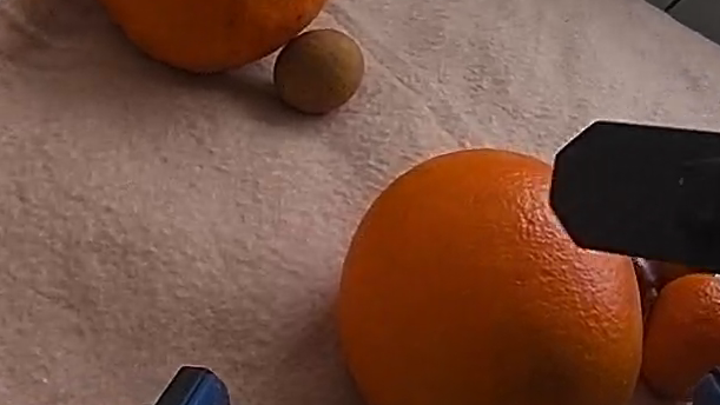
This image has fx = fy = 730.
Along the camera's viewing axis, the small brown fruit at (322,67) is 20cm out.
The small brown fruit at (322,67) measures 3cm across.
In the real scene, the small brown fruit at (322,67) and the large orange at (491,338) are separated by 11cm, point to point.
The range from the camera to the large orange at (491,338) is 13cm.
